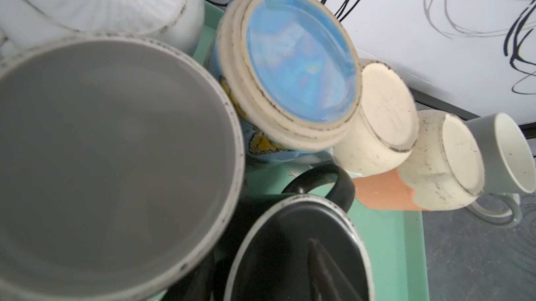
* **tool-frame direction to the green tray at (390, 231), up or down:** down
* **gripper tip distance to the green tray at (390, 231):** 23.4 centimeters
